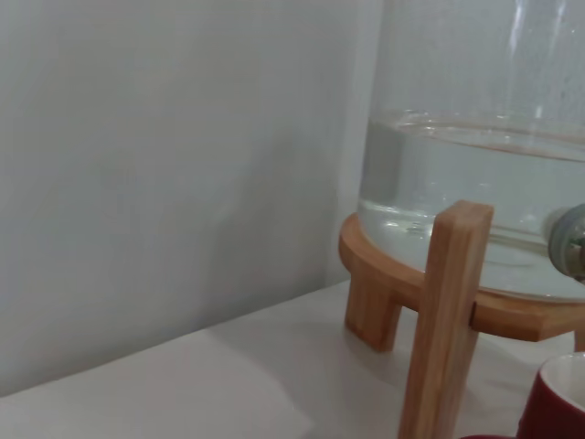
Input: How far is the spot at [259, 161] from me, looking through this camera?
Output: roughly 38.3 cm
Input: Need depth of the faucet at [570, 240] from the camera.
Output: roughly 21.6 cm
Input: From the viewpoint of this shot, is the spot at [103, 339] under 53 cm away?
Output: yes
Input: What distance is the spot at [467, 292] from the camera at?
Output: roughly 21.5 cm
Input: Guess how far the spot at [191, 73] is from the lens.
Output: roughly 32.6 cm
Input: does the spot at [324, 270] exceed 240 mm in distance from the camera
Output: yes
